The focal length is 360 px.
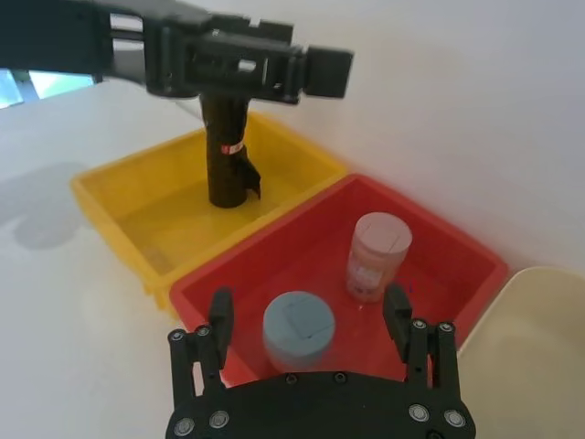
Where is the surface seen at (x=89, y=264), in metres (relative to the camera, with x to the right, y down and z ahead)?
(-0.213, 0.047, 0.371)

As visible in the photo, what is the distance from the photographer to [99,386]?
0.961ft

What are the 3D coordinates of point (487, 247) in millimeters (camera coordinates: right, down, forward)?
(195, 28, 360)

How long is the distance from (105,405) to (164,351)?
0.057 meters

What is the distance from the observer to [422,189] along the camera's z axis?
1.246 feet

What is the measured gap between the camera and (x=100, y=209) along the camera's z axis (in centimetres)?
33.2

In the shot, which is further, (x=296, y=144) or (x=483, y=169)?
(x=296, y=144)

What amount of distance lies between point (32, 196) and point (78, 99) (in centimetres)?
24.9

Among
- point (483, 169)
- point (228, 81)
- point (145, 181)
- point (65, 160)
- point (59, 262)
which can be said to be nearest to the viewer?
point (228, 81)

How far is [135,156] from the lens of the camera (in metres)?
0.391

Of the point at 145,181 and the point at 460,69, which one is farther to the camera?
the point at 145,181

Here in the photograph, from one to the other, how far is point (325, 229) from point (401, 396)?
0.296 metres

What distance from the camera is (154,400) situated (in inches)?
11.31

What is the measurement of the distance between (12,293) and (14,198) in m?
0.143

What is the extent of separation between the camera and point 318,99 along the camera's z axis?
41.7 cm

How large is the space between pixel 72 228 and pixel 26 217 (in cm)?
6.0

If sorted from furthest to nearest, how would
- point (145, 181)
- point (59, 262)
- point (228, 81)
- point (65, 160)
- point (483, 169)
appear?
point (65, 160), point (145, 181), point (59, 262), point (483, 169), point (228, 81)

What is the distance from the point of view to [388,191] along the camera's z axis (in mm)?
383

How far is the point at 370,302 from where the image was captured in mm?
352

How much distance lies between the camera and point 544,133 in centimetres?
27.9

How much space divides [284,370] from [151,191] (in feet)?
0.905

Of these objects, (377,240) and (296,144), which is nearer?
(377,240)

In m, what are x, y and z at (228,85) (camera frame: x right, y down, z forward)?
(-0.028, -0.056, 0.150)
